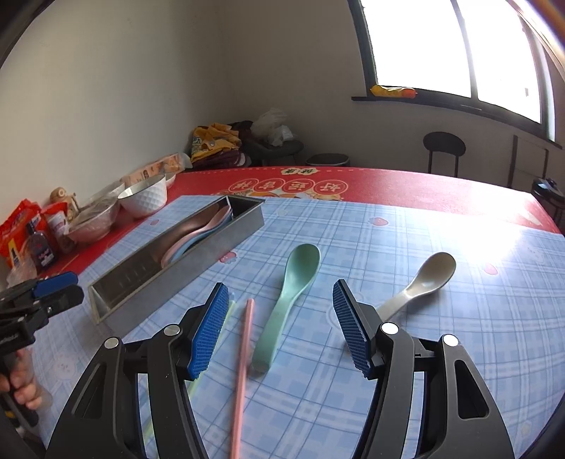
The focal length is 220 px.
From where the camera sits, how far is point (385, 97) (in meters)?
0.874

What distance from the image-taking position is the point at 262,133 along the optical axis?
107.8cm

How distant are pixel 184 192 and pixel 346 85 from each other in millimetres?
1004

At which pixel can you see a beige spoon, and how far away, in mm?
(424, 279), 181 mm

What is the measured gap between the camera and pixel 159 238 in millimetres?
288

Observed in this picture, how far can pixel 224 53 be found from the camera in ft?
3.412

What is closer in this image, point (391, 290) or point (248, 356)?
point (248, 356)

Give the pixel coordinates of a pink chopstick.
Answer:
(245, 350)

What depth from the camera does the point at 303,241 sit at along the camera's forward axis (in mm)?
292

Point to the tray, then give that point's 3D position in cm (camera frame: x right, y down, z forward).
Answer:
[184, 272], at (-11.3, 4.5, 24.2)

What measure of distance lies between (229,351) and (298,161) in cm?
126.0

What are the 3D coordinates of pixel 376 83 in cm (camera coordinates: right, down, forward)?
(56.3, -87.1, 93.6)

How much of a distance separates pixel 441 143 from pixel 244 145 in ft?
3.341

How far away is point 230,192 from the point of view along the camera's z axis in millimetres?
505

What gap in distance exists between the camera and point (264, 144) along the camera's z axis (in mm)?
1060

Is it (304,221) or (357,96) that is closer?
(304,221)

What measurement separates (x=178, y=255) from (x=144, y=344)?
22.7 cm

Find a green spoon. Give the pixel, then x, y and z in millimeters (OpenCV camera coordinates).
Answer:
[297,282], at (19, 48, 216)

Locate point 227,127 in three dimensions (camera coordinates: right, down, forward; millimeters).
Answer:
(-259, -546, 995)

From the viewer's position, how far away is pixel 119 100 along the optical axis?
1.971 feet
